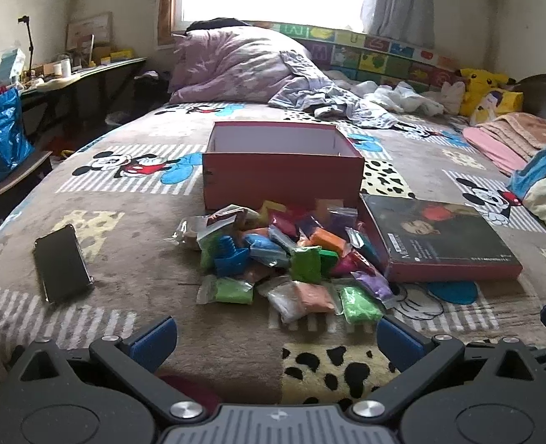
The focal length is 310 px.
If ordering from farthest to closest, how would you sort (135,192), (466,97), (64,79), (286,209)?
(466,97) → (64,79) → (135,192) → (286,209)

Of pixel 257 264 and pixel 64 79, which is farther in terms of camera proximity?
pixel 64 79

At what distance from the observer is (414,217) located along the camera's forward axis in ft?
1.676

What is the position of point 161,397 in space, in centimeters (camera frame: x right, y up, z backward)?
(-2.6, -4.0, -6.1)

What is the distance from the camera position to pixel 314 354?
31.8 cm

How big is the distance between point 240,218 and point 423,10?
196.1 cm

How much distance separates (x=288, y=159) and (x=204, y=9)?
5.740 ft

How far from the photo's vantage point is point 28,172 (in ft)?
3.180

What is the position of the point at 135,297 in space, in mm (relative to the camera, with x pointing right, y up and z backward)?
(-175, -93, -359)

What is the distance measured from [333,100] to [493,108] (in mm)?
959

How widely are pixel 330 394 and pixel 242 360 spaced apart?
101 millimetres

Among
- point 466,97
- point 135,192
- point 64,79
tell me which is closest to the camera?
point 135,192

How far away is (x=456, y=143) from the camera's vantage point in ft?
3.637

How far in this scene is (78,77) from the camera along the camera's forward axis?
106.3cm

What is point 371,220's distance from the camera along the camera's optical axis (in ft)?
1.612

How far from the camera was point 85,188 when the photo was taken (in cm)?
59.3

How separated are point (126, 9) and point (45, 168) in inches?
49.96

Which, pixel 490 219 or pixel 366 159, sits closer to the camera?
pixel 490 219

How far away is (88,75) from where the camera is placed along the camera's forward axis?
1.239 metres

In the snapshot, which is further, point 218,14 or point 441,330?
point 218,14

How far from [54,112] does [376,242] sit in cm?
216.9

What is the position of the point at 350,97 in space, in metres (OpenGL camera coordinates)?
(0.335, 0.555, -1.268)

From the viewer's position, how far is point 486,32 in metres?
1.485
